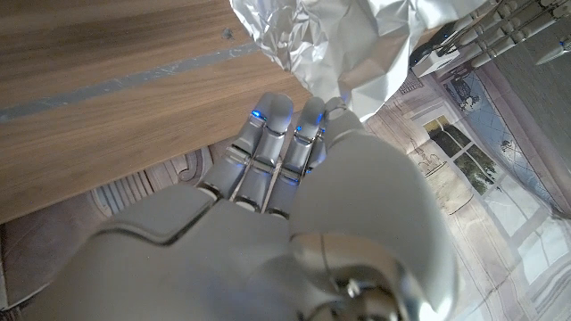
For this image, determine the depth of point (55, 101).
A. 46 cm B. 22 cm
B
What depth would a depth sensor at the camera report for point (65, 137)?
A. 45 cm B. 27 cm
B
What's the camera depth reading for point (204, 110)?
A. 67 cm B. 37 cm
B
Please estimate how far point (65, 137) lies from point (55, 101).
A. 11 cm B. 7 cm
B
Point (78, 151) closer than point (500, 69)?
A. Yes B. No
A
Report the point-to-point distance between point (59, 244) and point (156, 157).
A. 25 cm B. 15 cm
A
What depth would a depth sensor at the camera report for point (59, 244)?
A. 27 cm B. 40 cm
B
